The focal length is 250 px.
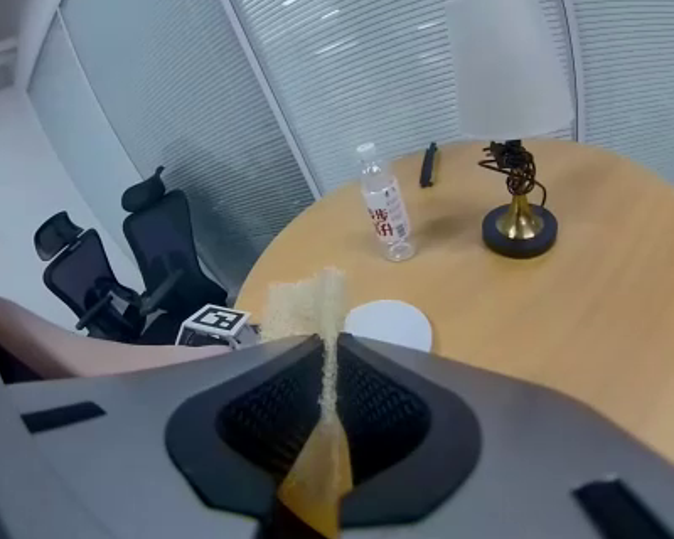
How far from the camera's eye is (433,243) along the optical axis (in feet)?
1.578

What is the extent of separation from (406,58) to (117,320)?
6.239 feet

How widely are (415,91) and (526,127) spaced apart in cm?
64.1

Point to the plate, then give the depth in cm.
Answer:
[390,324], 39.1 cm

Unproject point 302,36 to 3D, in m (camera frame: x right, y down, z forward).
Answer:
(-0.120, -0.778, 0.625)

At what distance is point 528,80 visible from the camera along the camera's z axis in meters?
0.180

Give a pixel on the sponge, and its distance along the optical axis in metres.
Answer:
(302, 307), 0.132 metres

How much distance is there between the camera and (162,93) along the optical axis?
34.24 inches

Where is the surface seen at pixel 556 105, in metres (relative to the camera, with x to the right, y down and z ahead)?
(0.246, -0.165, 0.187)

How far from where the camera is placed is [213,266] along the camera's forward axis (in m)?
1.725

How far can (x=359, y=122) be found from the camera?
812 millimetres

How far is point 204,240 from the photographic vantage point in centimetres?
153.4

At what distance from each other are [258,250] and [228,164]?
0.552 m

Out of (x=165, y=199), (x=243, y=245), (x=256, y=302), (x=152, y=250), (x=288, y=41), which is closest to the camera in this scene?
(x=256, y=302)

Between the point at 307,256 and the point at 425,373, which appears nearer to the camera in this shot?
the point at 425,373

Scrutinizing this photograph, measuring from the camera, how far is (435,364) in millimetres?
86

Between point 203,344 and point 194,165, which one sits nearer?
point 203,344

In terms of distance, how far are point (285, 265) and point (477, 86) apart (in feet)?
1.797

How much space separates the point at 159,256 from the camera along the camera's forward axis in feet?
3.918
